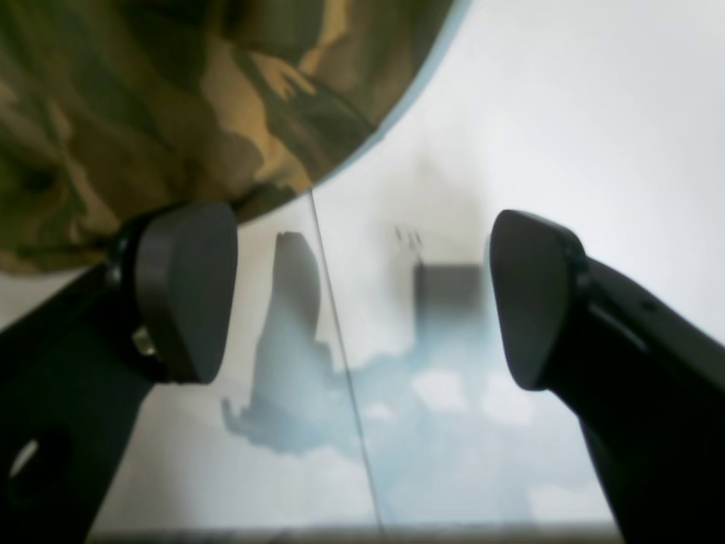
Operator: Can you tell how far the spot at pixel column 624, row 35 is from the camera? In inches, please.
Robot: 5.1 in
Operator: How far is the spot at pixel column 173, row 23 from where the picture was taken? In inches, please.
Robot: 5.4 in
Operator: Along the viewing direction, how far away is the spot at pixel column 186, row 410? In inches, please.
Robot: 7.4 in
Operator: Measure the straight-line distance from the spot at pixel column 476, row 463 to the spot at pixel column 429, row 60. In inches, please.
Robot: 6.1 in
Operator: depth check: the spot at pixel column 703, row 29 vs the spot at pixel column 476, row 463, which is farther
Robot: the spot at pixel column 476, row 463
Operator: depth of the spot at pixel column 718, row 121
In inches, please.
Robot: 5.2 in
Operator: Along the viewing direction, how far away is the spot at pixel column 429, row 60? In inches, please.
Robot: 5.5 in
